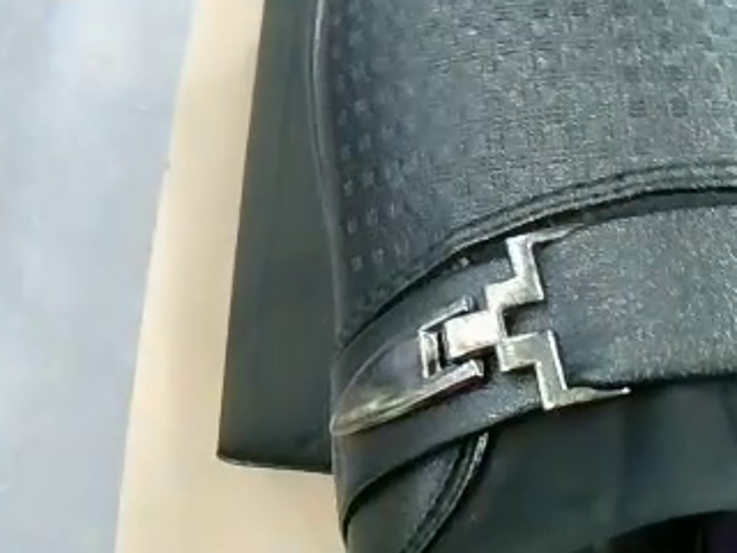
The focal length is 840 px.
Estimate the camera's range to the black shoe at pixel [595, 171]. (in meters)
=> It's roughly 0.099 meters from the lens.
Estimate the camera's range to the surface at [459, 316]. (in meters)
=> It's roughly 0.099 meters from the lens.
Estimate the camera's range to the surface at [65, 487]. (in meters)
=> It's roughly 1.125 meters from the lens.
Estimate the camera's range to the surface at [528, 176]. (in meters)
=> It's roughly 0.101 meters from the lens.
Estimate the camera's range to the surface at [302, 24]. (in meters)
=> It's roughly 0.248 meters from the lens.
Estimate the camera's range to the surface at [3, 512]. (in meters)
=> It's roughly 1.112 meters from the lens.
